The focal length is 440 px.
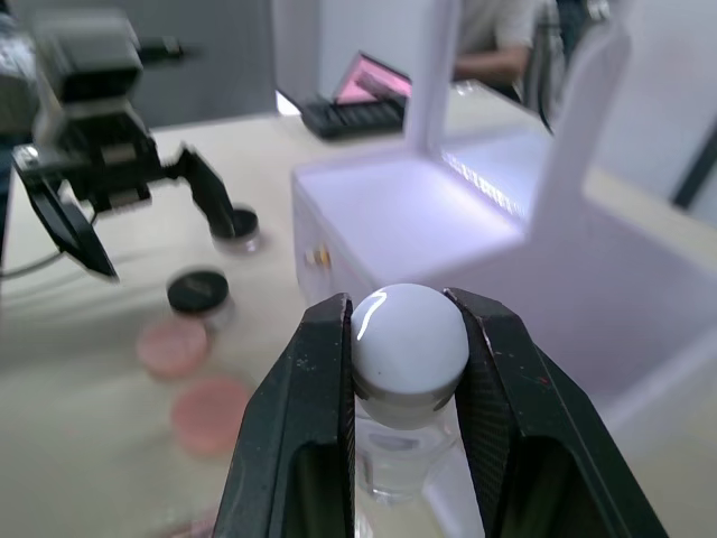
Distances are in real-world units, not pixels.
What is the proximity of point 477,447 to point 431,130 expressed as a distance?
0.347 meters

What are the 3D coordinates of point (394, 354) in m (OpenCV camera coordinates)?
(0.006, 0.016, 0.079)

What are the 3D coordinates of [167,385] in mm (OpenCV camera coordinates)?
(-147, 90, 334)

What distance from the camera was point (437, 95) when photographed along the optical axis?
14.25 inches

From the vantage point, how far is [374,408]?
82mm

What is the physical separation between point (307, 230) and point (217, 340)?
0.398 feet

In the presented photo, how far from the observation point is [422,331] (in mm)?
81

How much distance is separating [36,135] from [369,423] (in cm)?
28.9

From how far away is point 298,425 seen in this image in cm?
6.0

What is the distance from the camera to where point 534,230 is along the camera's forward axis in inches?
10.87

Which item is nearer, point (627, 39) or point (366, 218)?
point (627, 39)

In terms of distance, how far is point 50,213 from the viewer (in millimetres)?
243

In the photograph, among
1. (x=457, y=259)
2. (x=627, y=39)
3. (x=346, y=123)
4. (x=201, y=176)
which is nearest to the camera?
(x=627, y=39)

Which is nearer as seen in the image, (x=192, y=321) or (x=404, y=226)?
(x=404, y=226)

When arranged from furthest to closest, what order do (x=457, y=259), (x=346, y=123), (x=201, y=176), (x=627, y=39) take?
(x=346, y=123), (x=201, y=176), (x=457, y=259), (x=627, y=39)

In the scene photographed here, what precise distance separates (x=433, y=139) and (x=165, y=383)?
298 mm

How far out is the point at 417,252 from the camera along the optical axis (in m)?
0.281

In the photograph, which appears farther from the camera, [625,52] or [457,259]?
[457,259]

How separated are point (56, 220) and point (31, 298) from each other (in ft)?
0.662

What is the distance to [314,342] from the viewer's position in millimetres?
74

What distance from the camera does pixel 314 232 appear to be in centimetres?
33.8

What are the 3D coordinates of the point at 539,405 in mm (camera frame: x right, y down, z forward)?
(25, 20, 62)

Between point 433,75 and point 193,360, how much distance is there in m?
0.293
